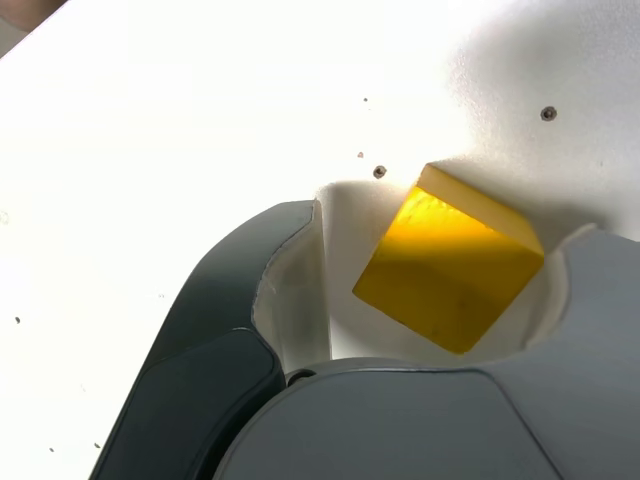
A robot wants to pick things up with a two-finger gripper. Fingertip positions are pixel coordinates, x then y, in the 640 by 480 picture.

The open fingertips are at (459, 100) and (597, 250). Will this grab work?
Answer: No

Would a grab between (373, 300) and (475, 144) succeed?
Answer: Yes

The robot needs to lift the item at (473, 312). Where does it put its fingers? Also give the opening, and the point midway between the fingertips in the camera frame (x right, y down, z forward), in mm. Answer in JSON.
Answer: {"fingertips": [[367, 201], [526, 291]], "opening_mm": 63, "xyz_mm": [46, 2, 139]}

